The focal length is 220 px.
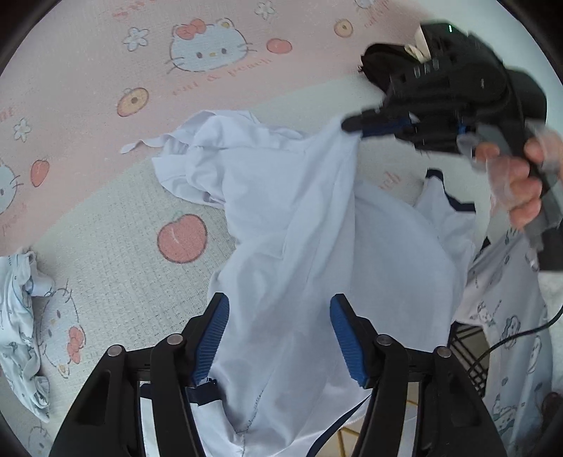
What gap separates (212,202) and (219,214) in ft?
0.059

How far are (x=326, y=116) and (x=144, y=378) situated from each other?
43.4cm

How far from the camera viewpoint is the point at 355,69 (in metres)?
0.457

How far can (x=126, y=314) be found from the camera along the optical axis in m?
0.207

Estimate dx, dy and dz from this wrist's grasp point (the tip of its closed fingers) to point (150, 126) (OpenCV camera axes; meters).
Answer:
(-0.245, -0.248, 0.189)

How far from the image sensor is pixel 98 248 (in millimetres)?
231

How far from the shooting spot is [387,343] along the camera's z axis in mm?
72

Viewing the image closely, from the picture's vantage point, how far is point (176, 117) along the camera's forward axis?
328 mm

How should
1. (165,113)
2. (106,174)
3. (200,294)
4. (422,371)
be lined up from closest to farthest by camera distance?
(422,371) → (200,294) → (106,174) → (165,113)

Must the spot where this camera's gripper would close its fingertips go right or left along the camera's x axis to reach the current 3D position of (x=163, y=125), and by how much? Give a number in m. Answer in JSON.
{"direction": "left", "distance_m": 0.215}

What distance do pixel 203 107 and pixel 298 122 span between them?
0.602 ft

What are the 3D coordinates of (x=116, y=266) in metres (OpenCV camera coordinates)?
(-0.216, 0.038, 0.226)

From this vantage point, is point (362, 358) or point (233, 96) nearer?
point (362, 358)

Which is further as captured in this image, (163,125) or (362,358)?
(163,125)

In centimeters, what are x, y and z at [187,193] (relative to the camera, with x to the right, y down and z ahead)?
(-12.3, -5.9, 26.6)

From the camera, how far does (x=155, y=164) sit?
0.915 feet

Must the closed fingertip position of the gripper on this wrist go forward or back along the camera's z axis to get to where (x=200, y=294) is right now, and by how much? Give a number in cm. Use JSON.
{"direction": "forward", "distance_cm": 9.6}

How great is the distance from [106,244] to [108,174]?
0.441 feet

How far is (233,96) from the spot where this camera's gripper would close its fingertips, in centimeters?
39.9

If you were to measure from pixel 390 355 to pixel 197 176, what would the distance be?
0.269 metres

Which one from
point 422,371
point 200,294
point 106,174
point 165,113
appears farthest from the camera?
point 165,113

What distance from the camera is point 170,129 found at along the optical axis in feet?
1.039

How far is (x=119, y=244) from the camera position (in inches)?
9.33

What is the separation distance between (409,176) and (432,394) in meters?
0.367

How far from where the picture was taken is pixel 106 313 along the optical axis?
0.661 ft

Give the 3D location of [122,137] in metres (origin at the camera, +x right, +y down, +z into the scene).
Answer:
(-0.307, -0.197, 0.308)
